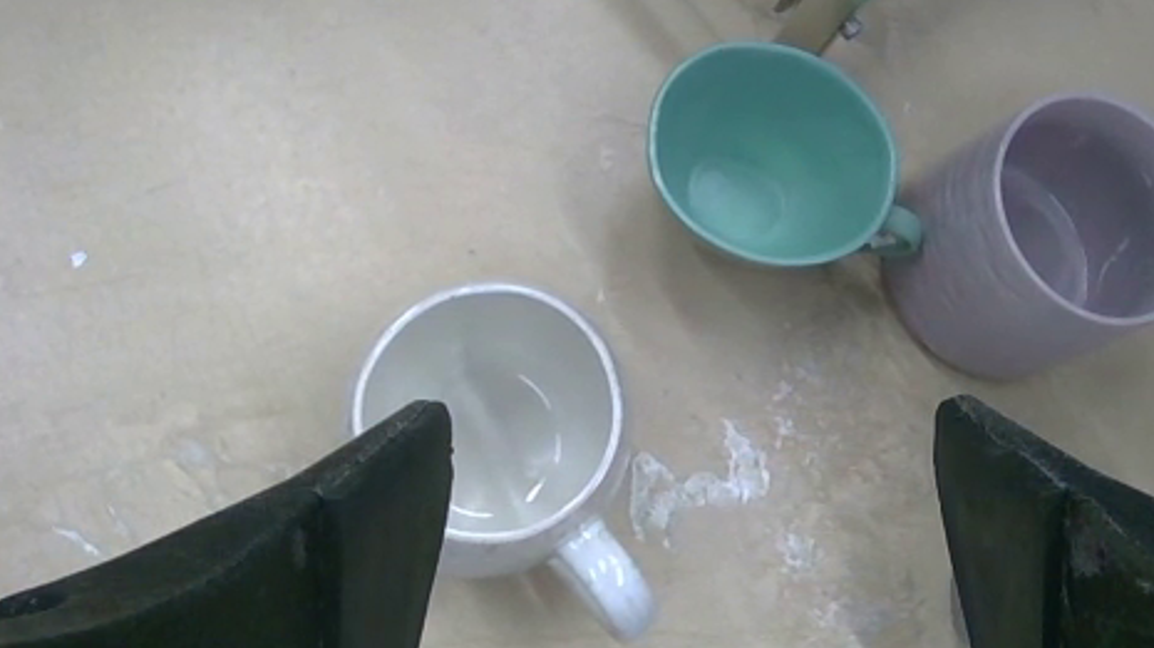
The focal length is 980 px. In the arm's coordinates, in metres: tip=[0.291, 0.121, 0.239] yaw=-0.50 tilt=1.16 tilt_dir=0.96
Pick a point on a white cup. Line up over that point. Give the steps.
White cup: pixel (509, 356)
Where the gripper would land: (584, 487)
Error right in the image ≈ -0.021 m
Error up in the image ≈ 0.049 m
Image right, in the arm's axes = (cos(yaw), sin(yaw)) = (cos(-0.50), sin(-0.50)) = (0.878, -0.479)
Image up, in the arm's axes = (-sin(yaw), cos(yaw)) = (0.479, 0.878)
Move = error right × image right + error up × image up = -0.021 × (0.878, -0.479) + 0.049 × (0.479, 0.878) = (0.005, 0.053) m
Target = tip + move = (0.291, 0.121) + (0.005, 0.053) = (0.296, 0.174) m
Length of the move = √(0.005² + 0.053²) = 0.053 m
Lined up already (within 0.02 m)? 0.053 ≥ 0.02, so no
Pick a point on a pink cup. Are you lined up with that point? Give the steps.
Pink cup: pixel (1065, 219)
Where the gripper would land: (584, 487)
Error right in the image ≈ 0.217 m
Error up in the image ≈ 0.123 m
Image right, in the arm's axes = (cos(yaw), sin(yaw)) = (cos(-0.50), sin(-0.50)) = (0.878, -0.479)
Image up, in the arm's axes = (-sin(yaw), cos(yaw)) = (0.479, 0.878)
Move = error right × image right + error up × image up = 0.217 × (0.878, -0.479) + 0.123 × (0.479, 0.878) = (0.249, 0.004) m
Target = tip + move = (0.291, 0.121) + (0.249, 0.004) = (0.540, 0.125) m
Length of the move = √(0.249² + 0.004²) = 0.249 m
Lined up (within 0.02 m)? 0.249 ≥ 0.02, so no
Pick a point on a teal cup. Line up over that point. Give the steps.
Teal cup: pixel (773, 157)
Where the gripper would land: (584, 487)
Error right in the image ≈ 0.083 m
Error up in the image ≈ 0.141 m
Image right, in the arm's axes = (cos(yaw), sin(yaw)) = (cos(-0.50), sin(-0.50)) = (0.878, -0.479)
Image up, in the arm's axes = (-sin(yaw), cos(yaw)) = (0.479, 0.878)
Move = error right × image right + error up × image up = 0.083 × (0.878, -0.479) + 0.141 × (0.479, 0.878) = (0.140, 0.084) m
Target = tip + move = (0.291, 0.121) + (0.140, 0.084) = (0.431, 0.205) m
Length of the move = √(0.140² + 0.084²) = 0.163 m
Lined up already (within 0.02 m)? 0.163 ≥ 0.02, so no
